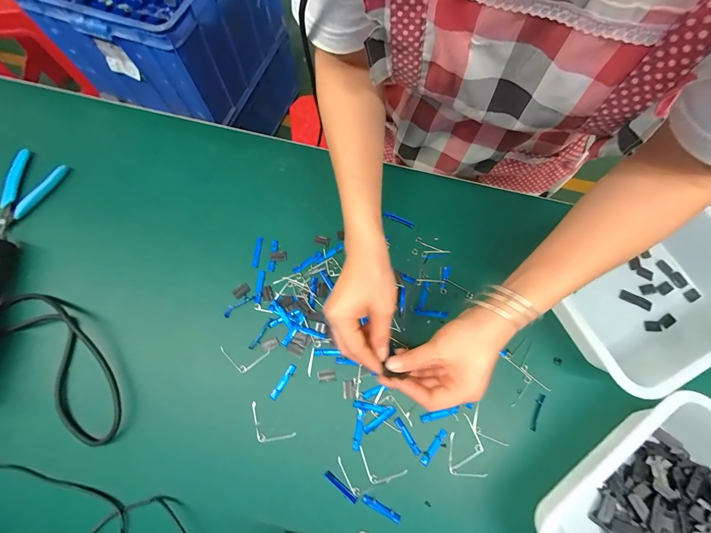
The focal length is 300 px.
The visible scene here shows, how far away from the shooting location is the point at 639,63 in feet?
0.614

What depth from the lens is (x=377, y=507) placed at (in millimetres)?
329

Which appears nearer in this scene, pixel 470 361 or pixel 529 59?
pixel 529 59

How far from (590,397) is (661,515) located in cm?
12.2

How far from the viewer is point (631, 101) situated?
206 mm

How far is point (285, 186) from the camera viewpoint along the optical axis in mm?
455

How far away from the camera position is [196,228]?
0.458 meters

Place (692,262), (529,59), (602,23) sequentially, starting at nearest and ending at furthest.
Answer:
(602,23)
(529,59)
(692,262)

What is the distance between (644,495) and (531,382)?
0.500ft

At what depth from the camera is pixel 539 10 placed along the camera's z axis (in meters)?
0.191

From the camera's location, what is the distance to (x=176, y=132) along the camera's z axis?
465 millimetres

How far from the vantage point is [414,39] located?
0.236m

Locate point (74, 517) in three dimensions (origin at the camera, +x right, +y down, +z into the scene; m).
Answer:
(-0.304, 0.271, 0.326)

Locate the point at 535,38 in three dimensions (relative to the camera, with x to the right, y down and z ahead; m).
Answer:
(0.124, -0.157, 0.208)

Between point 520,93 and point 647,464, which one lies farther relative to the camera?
point 647,464

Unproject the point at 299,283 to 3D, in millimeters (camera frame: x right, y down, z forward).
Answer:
(-75, 23, 402)

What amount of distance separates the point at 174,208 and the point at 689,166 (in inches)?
23.21

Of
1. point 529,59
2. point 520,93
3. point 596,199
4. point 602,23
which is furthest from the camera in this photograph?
point 596,199

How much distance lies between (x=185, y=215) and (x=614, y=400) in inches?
24.76

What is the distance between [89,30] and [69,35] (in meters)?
0.156

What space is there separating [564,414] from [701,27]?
378 mm

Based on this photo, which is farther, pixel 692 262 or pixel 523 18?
pixel 692 262

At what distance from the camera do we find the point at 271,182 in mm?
452
